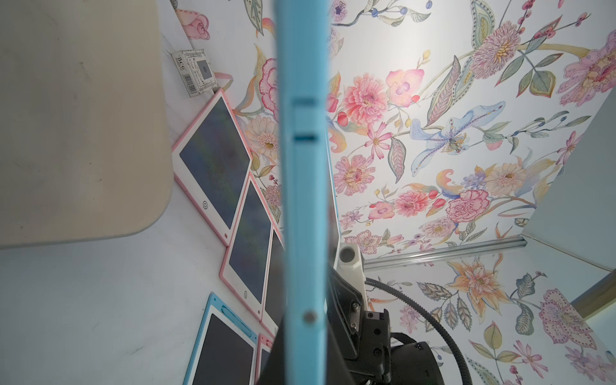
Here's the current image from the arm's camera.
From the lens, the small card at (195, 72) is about 37 centimeters away.
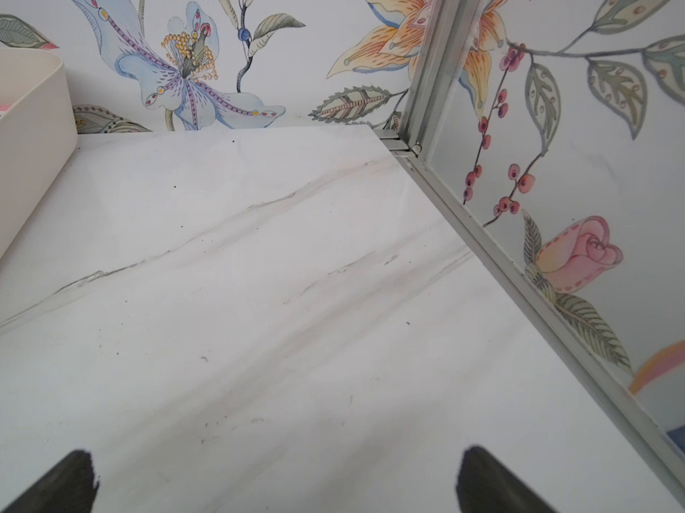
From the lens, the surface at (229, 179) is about 35 centimeters away.
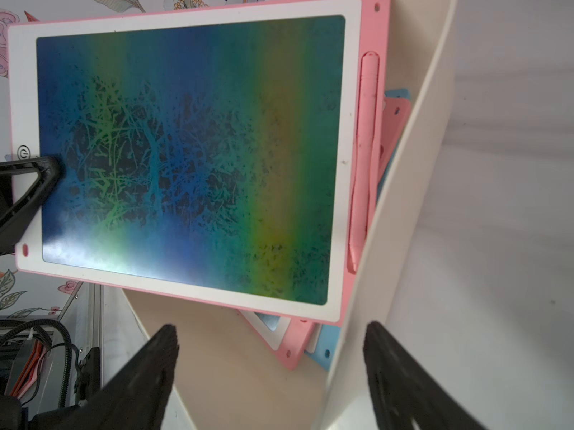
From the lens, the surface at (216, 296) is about 16 centimeters away.
